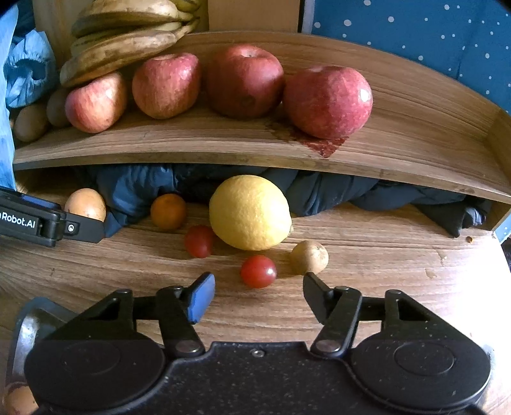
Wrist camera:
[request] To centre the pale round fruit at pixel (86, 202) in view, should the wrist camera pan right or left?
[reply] Left
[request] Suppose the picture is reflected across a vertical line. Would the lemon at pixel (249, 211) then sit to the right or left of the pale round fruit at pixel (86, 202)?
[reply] Left
